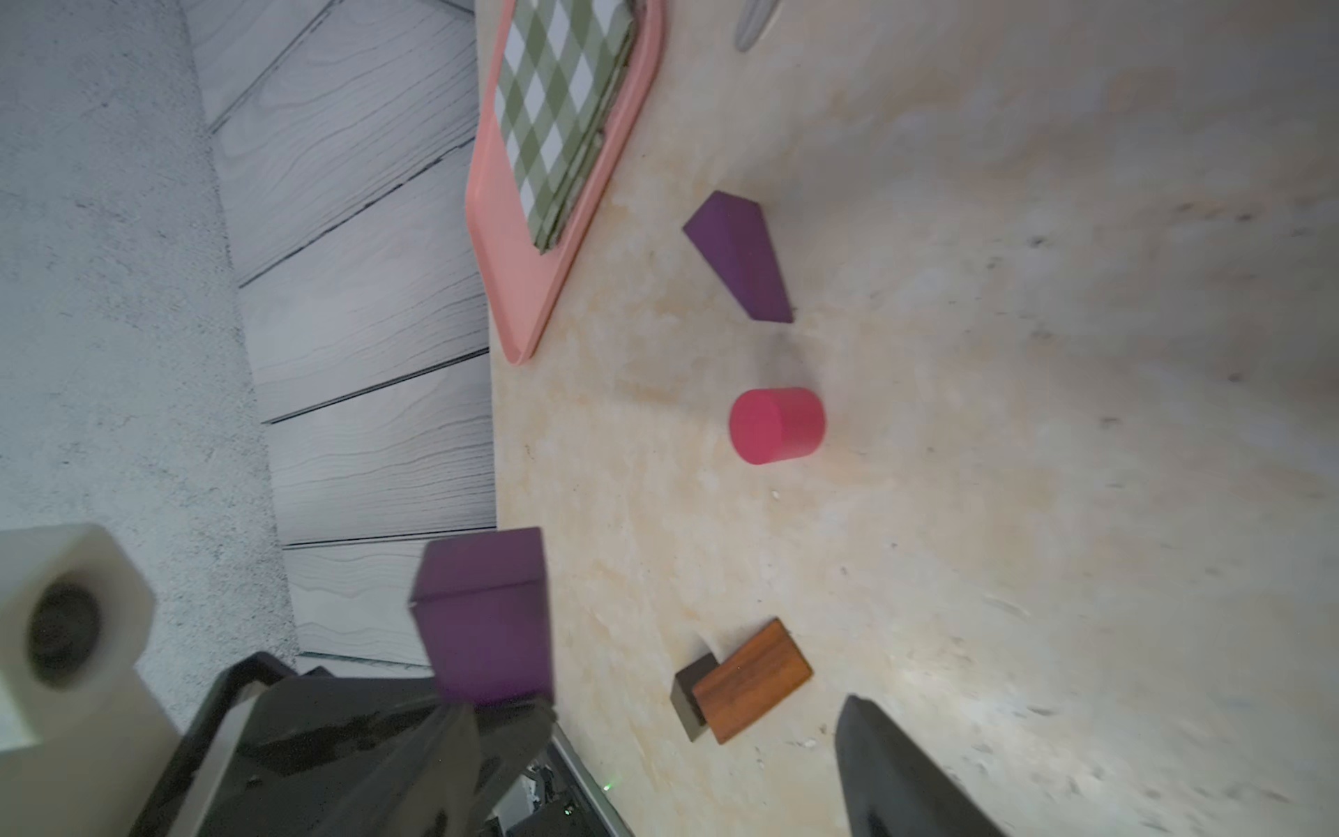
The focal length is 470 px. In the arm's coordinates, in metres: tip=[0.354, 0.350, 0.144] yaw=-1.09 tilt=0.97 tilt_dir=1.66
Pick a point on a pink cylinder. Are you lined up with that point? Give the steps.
Pink cylinder: pixel (778, 423)
Spot straight below the gripper: (948, 565)
Error right in the image ≈ -0.053 m
Error up in the image ≈ 0.046 m
Image right, in the arm's axes = (cos(yaw), sin(yaw)) = (cos(-1.09), sin(-1.09)) = (0.462, -0.887)
Image up, in the arm's axes = (-sin(yaw), cos(yaw)) = (0.887, 0.462)
Move = error right × image right + error up × image up = -0.053 × (0.462, -0.887) + 0.046 × (0.887, 0.462) = (0.016, 0.068) m
Target = tip + move = (0.354, 0.350) + (0.016, 0.068) = (0.370, 0.418) m
Length of the move = √(0.016² + 0.068²) = 0.070 m
Lined up (within 0.02 m)? 0.070 ≥ 0.02, so no
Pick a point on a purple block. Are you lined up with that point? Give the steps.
Purple block: pixel (741, 242)
Spot straight below the gripper: (948, 565)
Error right in the image ≈ -0.080 m
Error up in the image ≈ 0.116 m
Image right, in the arm's axes = (cos(yaw), sin(yaw)) = (cos(-1.09), sin(-1.09)) = (0.462, -0.887)
Image up, in the arm's axes = (-sin(yaw), cos(yaw)) = (0.887, 0.462)
Move = error right × image right + error up × image up = -0.080 × (0.462, -0.887) + 0.116 × (0.887, 0.462) = (0.066, 0.125) m
Target = tip + move = (0.354, 0.350) + (0.066, 0.125) = (0.420, 0.475) m
Length of the move = √(0.066² + 0.125²) = 0.141 m
Lined up (within 0.02 m)? 0.141 ≥ 0.02, so no
